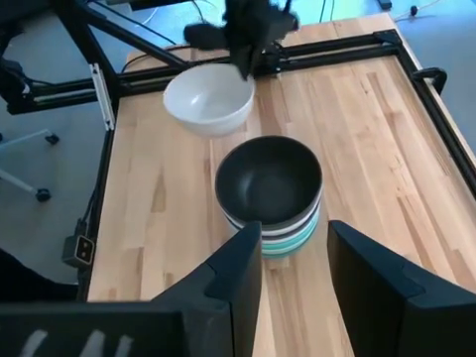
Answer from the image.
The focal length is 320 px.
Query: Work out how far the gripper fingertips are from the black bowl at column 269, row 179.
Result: approx 41.1 cm
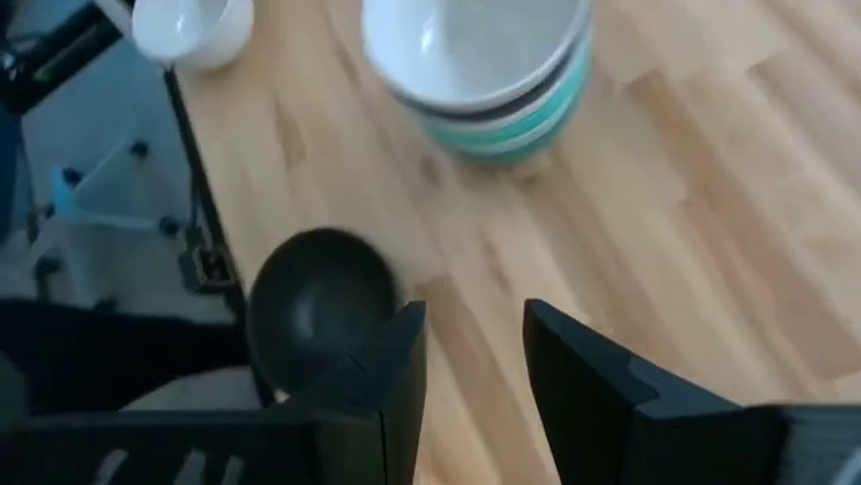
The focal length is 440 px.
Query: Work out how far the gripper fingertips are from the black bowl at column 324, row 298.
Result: approx 36.4 cm
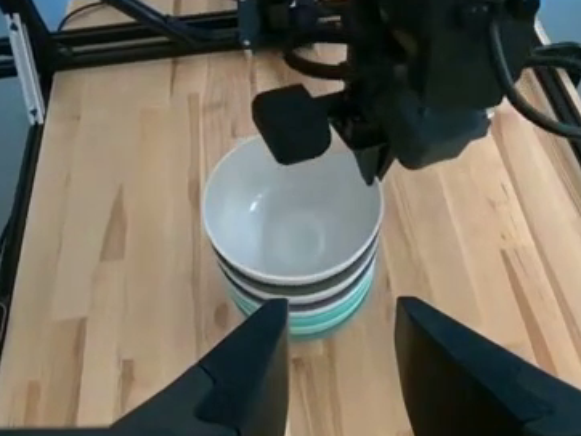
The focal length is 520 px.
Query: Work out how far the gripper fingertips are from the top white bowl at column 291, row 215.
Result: approx 41.0 cm
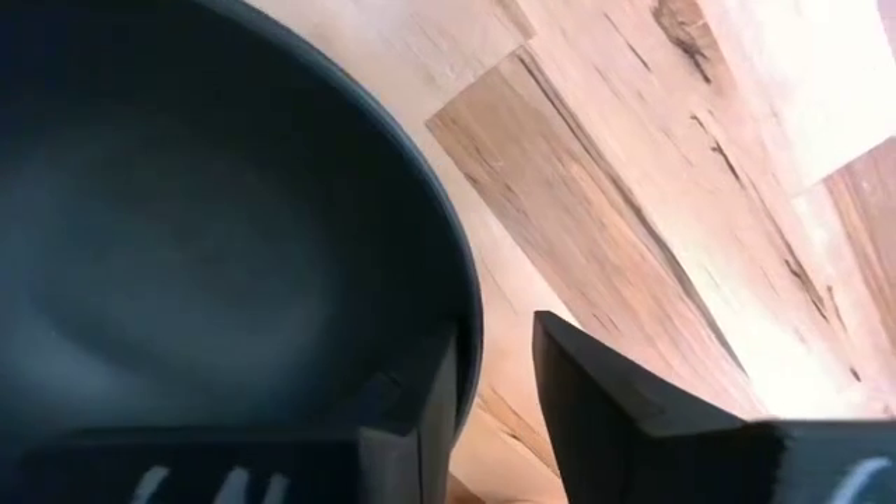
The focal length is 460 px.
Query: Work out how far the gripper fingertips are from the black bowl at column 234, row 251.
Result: approx 9.0 cm
